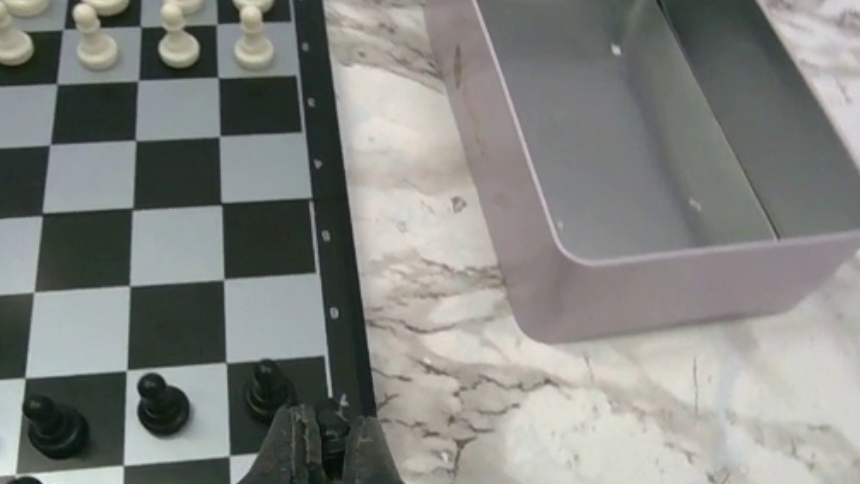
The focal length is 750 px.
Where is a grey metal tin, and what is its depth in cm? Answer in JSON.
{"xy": [662, 274], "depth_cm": 23.4}
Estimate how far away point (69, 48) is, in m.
0.301
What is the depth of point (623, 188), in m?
0.302
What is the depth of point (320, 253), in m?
0.261
